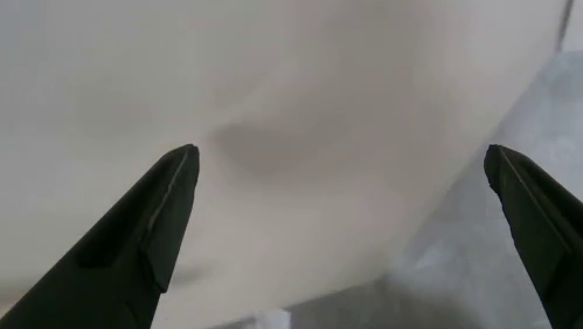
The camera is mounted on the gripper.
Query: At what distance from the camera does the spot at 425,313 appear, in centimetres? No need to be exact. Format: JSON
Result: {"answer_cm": 58}
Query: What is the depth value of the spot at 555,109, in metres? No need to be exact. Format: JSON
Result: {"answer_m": 0.54}
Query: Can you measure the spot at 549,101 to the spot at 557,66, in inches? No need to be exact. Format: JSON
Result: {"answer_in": 2}
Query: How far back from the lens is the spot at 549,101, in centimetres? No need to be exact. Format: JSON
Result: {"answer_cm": 55}
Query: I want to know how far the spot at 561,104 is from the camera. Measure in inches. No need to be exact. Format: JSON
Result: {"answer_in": 21}
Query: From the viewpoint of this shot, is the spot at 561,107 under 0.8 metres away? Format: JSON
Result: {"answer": true}
